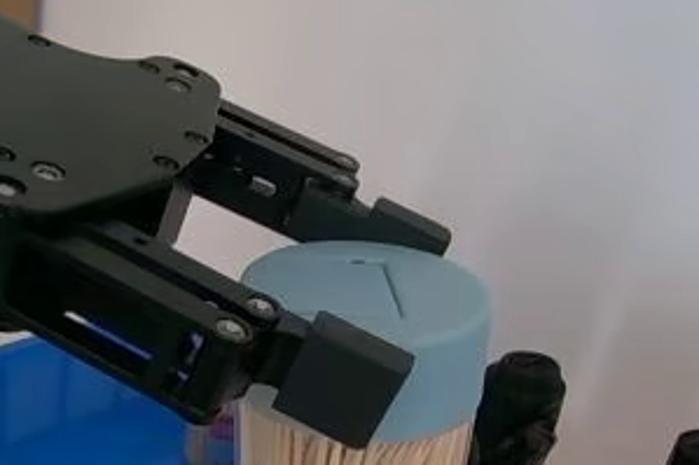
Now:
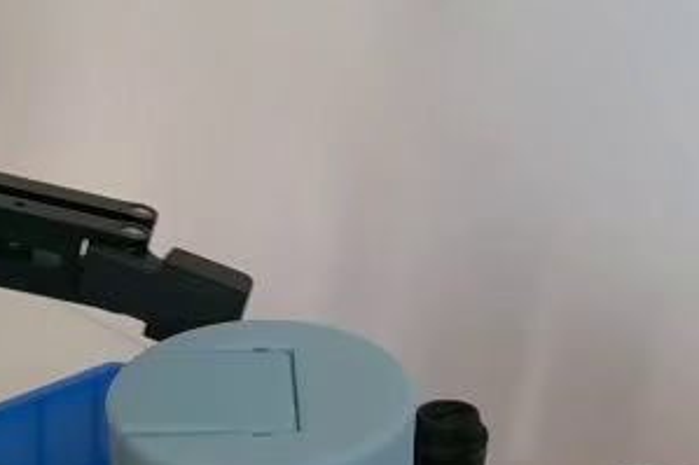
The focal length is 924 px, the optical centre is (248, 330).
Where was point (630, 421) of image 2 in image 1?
[691, 391]
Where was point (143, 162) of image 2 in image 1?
hidden
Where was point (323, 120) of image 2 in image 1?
[422, 75]
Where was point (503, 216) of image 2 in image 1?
[592, 184]
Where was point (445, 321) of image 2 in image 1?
[520, 280]
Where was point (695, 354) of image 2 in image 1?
out of view
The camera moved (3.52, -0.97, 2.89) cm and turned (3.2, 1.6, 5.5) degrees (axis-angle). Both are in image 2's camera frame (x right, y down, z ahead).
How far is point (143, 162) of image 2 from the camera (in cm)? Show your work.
In image 1: hidden, so can't triangulate
Estimated depth ≈ 72.7 cm
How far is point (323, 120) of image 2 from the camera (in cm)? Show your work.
In image 1: (422, 75)
Lens distortion: small
With the camera's turn undone = (422, 75) rotated by (-3.2, -1.6, -5.5) degrees = (371, 117)
Parallax in x = 371 − 323 = 48 px
Pixels from centre = 371 − 248 = 123 px
Depth = (focal length × move right − pixels from centre × move ahead) / parallax = (924 × 3.52 − 123 × 2.89) / 48 = (3252.48 − 355.47) / 48 = 2897.01 / 48 = 60.4 cm
